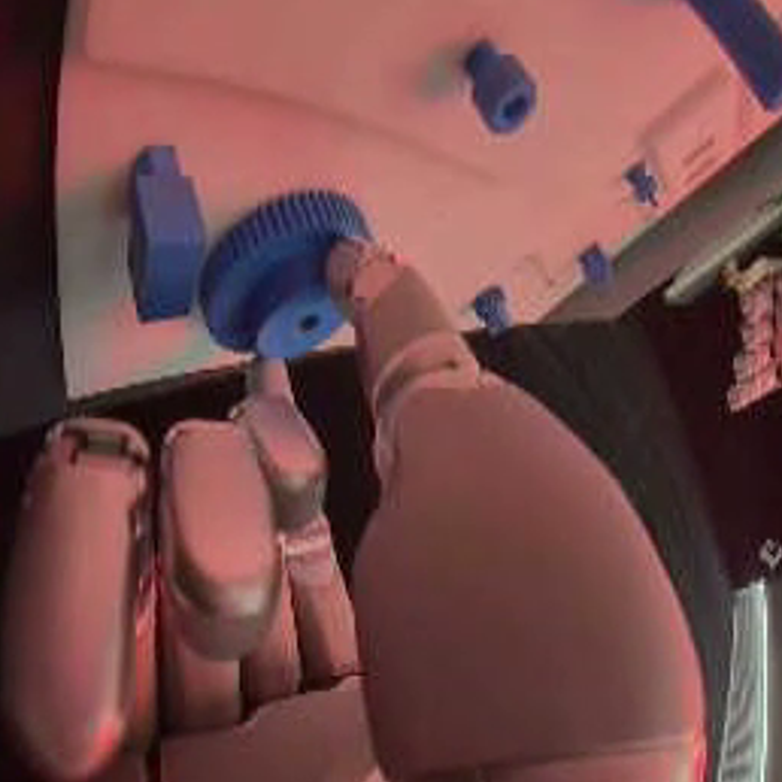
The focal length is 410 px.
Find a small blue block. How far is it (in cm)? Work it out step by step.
Position in the image: (162, 231)
Edges: (166, 147), (166, 319)
Apparent span = 319 - 147 = 172 px
Physical span ≈ 3.2 cm
Depth = focal length × physical span / apparent span = 410 × 3.2 / 172 = 7.6 cm
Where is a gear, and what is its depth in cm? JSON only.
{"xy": [283, 274], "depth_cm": 11.6}
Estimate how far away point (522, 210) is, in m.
0.175
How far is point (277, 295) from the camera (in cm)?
11.5
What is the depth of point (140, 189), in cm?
7.1
